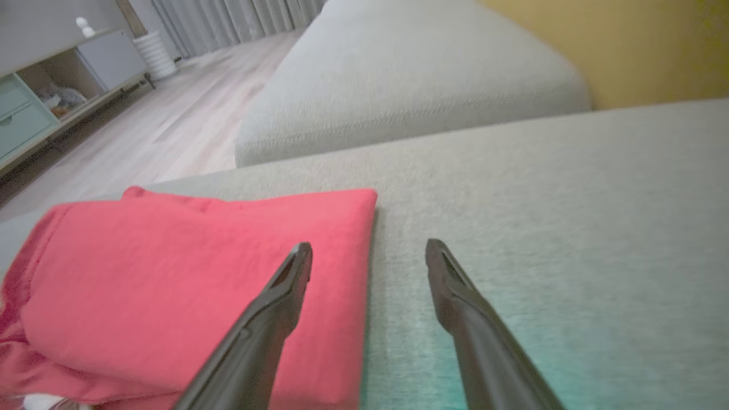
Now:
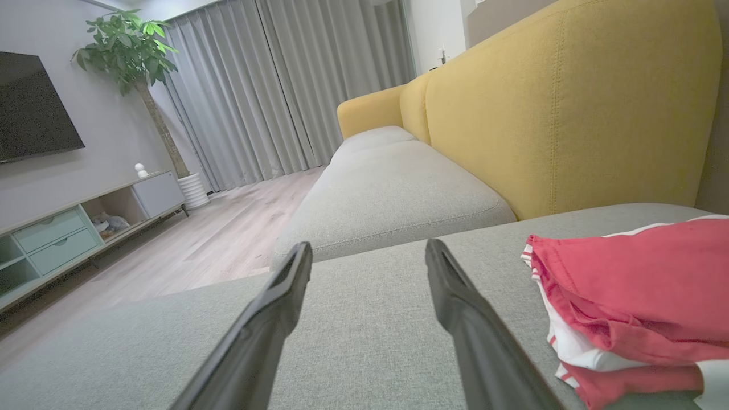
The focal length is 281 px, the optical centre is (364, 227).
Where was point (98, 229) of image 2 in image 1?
[49, 105]
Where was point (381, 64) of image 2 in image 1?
out of view
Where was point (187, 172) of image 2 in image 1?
[143, 30]
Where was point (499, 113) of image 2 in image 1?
out of view
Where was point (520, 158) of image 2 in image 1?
[633, 1]
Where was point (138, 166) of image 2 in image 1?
[80, 21]
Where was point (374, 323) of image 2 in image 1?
[398, 313]
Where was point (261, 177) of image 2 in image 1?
[236, 39]
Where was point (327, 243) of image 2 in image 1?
[312, 127]
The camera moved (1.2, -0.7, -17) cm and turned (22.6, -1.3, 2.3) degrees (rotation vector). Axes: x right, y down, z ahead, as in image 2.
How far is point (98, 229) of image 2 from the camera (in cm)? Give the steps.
Same point in image 1: (49, 105)
Lens distortion: too large to triangulate
Estimated depth ≈ 207.1 cm
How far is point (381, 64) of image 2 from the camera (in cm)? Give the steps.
Same point in image 1: out of view, so can't triangulate
Estimated depth ≈ 330.6 cm
